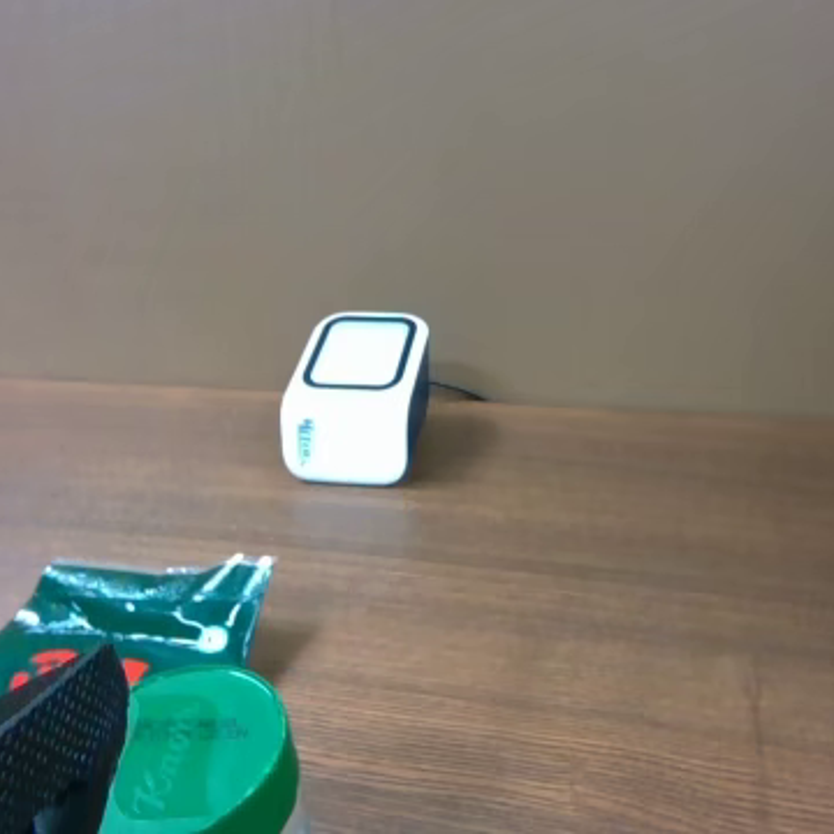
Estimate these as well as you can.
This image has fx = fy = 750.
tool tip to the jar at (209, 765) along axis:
4.3 cm
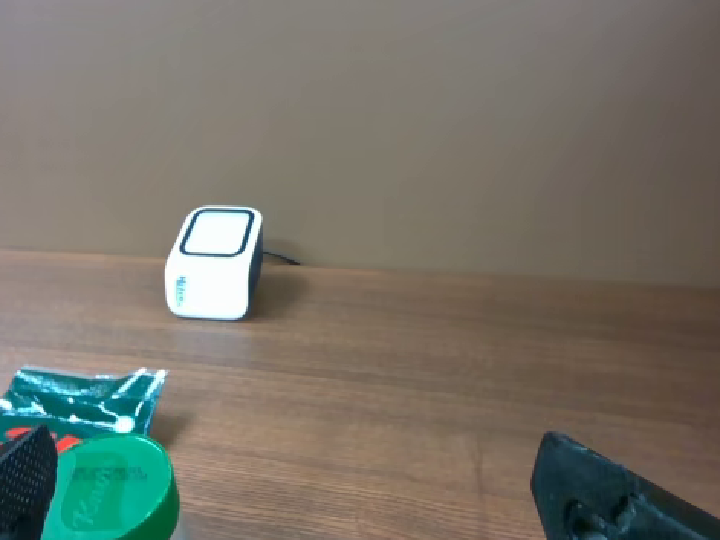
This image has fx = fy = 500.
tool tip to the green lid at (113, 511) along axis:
7.9 cm
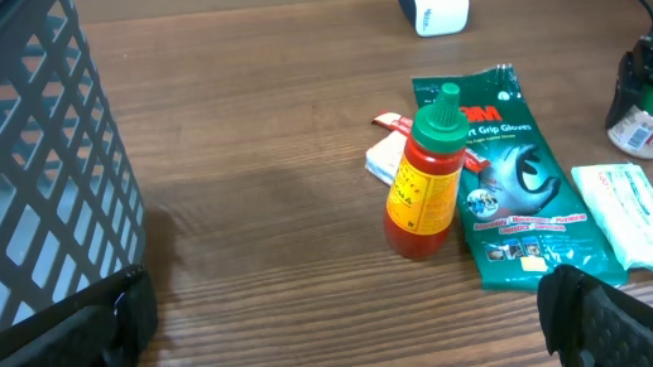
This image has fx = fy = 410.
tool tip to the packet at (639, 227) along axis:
23.4 cm
